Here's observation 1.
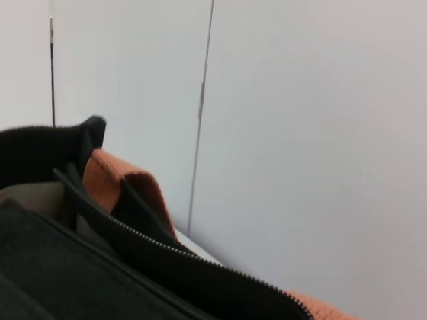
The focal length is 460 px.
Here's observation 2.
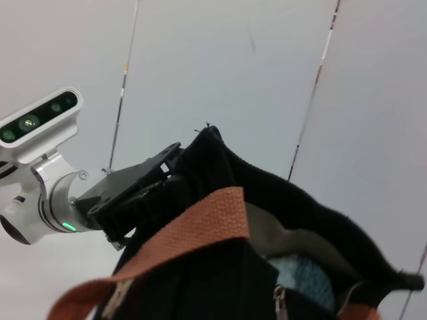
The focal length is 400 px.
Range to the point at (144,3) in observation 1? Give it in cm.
I'd say 62.7 centimetres.

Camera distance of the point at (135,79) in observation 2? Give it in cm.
It's 79.3 centimetres away.

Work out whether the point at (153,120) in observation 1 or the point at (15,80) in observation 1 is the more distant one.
The point at (15,80) in observation 1 is deeper.

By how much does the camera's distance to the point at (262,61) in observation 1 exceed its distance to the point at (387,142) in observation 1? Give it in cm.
I'd say 8.6 centimetres.

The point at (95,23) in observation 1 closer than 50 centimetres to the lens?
no

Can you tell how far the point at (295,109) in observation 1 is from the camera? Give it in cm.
Depth: 47.2 centimetres.

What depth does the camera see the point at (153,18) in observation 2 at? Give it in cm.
Its depth is about 76.8 centimetres.

